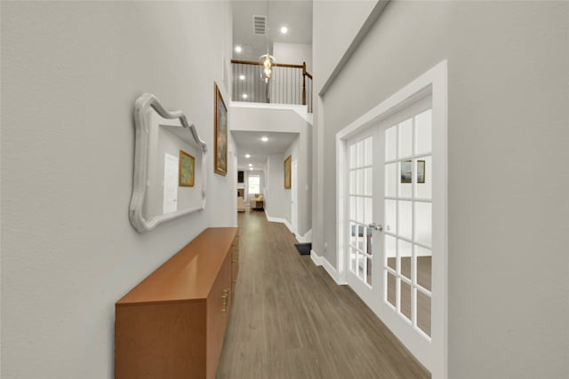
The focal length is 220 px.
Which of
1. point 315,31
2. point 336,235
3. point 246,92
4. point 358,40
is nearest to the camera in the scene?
point 358,40

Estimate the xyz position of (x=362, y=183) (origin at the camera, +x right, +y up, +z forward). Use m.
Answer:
(0.91, 0.07, 2.56)

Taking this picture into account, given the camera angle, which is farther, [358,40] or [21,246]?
[358,40]

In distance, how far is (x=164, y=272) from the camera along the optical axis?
1229mm

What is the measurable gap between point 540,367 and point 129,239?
1798mm

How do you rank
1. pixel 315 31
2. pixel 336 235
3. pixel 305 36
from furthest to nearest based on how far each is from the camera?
pixel 305 36 → pixel 315 31 → pixel 336 235

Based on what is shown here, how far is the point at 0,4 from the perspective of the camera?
51 centimetres

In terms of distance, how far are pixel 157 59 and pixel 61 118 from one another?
33.2 inches

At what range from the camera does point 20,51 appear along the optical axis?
0.56 m

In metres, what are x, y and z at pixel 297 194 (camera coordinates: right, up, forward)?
(0.33, -0.14, 5.57)

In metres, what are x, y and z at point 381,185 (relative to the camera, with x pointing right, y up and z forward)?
(0.93, 0.04, 2.11)

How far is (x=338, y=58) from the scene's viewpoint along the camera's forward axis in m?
2.71

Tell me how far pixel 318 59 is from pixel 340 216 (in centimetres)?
260

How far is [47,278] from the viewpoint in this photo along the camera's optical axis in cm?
62

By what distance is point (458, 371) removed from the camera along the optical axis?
1.22 m

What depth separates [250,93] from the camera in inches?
345

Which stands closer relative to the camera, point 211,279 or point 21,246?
point 21,246

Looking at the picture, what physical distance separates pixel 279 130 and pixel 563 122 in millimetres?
4553

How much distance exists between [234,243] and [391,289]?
163 centimetres

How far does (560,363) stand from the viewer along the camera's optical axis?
0.81 meters

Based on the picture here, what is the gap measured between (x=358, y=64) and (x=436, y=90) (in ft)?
4.25

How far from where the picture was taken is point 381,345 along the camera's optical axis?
1.77m

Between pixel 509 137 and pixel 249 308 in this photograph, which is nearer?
pixel 509 137
